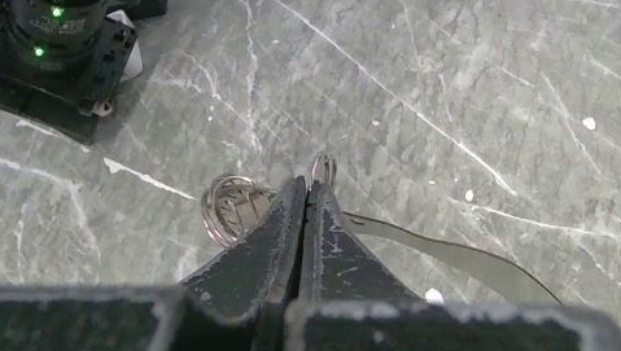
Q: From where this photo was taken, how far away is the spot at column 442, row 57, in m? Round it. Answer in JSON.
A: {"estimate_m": 0.46}
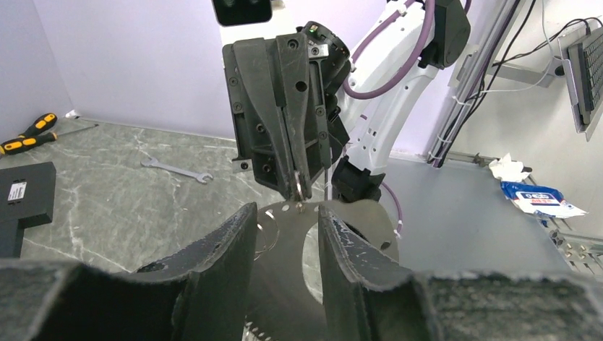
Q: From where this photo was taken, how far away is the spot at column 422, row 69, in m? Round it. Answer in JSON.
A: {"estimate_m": 0.45}
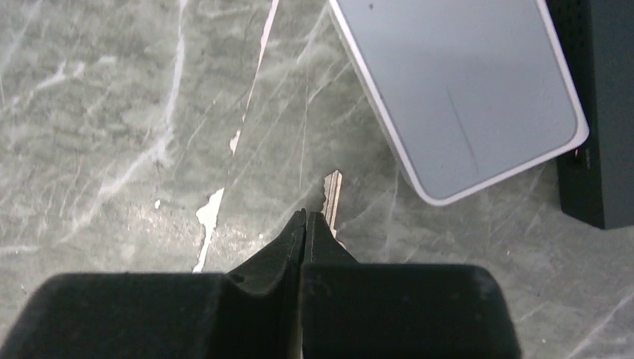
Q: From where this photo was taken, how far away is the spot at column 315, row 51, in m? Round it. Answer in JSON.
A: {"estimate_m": 0.14}
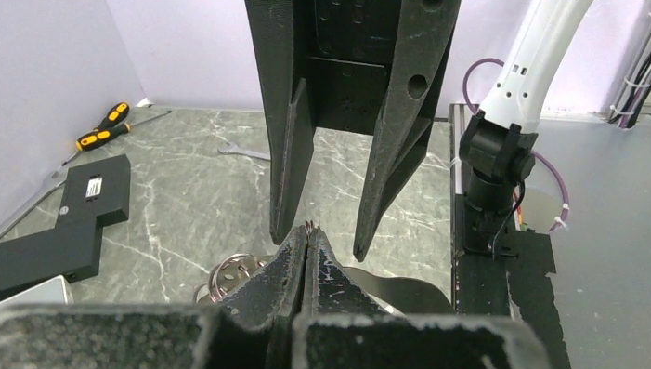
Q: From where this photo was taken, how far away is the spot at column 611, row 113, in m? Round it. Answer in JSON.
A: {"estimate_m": 0.73}
